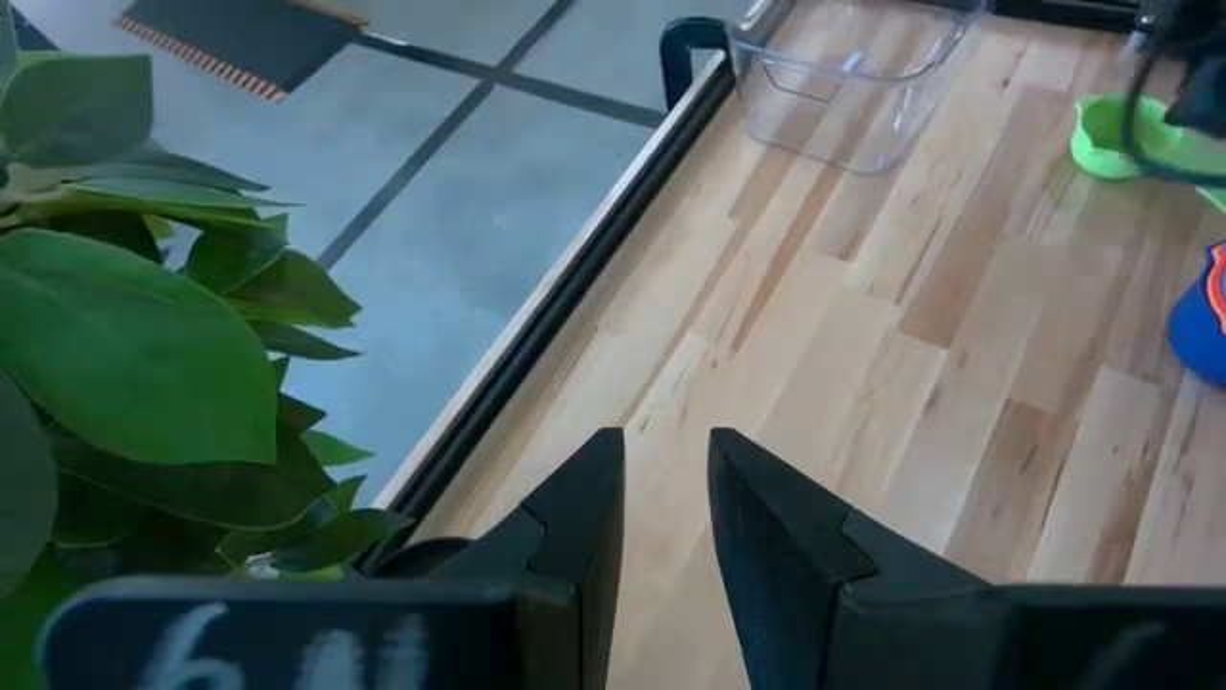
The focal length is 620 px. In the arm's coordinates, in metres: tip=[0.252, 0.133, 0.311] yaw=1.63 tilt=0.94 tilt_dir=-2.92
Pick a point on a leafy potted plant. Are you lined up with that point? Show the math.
Leafy potted plant: pixel (167, 459)
Spot straight below the gripper: (753, 666)
Error right in the picture ≈ -0.069 m
Error up in the picture ≈ -0.010 m, after correcting for the viewing angle (in raw pixels, the point is above the landing spot)
Picture right, in the arm's axes = (cos(yaw), sin(yaw)) = (cos(1.63), sin(1.63)) = (-0.059, 0.998)
Picture up, in the arm's axes = (-sin(yaw), cos(yaw)) = (-0.998, -0.059)
Move = error right × picture right + error up × picture up = -0.069 × (-0.059, 0.998) + (-0.010) × (-0.998, -0.059) = (0.014, -0.068) m
Goal = tip + move = (0.252, 0.133) + (0.014, -0.068) = (0.266, 0.065) m
Distance to move = √(0.014² + (-0.068)²) = 0.069 m
Lined up (within 0.02 m)? 0.069 ≥ 0.02, so no
